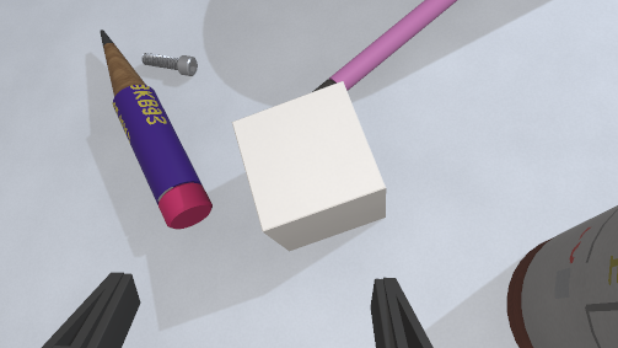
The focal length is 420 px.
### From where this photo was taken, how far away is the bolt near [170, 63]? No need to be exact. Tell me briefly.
7 inches or so.

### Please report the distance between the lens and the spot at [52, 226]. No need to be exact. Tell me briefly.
6 inches from the camera.

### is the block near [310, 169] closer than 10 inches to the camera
yes

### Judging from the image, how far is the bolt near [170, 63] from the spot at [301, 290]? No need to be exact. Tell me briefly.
Straight line: 4 inches.

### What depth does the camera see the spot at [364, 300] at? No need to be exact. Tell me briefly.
I'd say 5 inches.

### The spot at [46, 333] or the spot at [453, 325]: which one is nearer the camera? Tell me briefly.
The closer one is the spot at [453, 325].

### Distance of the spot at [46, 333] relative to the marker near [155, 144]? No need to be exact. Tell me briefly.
Around 3 inches.

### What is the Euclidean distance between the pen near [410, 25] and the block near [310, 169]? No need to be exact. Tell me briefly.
Around 3 inches.

